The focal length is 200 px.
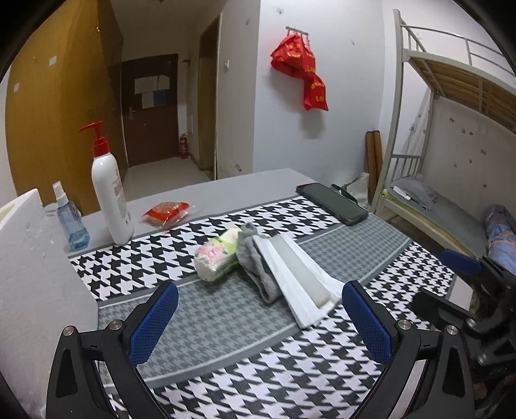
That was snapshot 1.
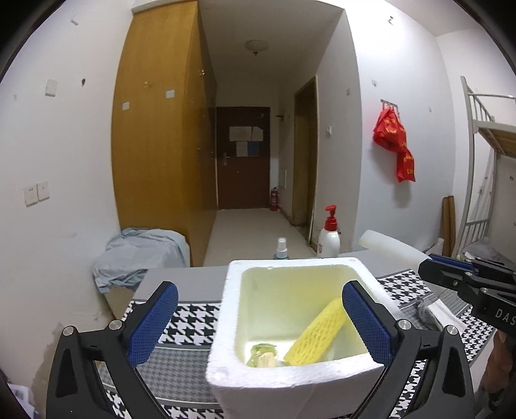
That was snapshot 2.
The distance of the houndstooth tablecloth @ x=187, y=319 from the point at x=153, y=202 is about 1.174 meters.
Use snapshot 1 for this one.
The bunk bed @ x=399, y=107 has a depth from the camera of 0.838 meters.
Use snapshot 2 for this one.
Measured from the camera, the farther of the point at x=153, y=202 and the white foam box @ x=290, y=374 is the point at x=153, y=202.
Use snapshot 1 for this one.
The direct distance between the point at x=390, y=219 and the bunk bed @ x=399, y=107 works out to 1.104 meters.
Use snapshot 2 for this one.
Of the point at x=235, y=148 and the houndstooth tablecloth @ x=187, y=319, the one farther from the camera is the point at x=235, y=148.
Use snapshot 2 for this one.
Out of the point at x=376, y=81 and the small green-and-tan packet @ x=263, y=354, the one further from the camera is the point at x=376, y=81.
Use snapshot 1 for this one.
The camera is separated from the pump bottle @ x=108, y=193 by 0.222 meters.
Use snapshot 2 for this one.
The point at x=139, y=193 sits 1.241 meters from the camera.
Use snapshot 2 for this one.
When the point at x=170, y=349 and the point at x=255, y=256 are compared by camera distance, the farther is the point at x=255, y=256.
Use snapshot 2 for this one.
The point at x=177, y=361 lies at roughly 0.247 meters from the camera.
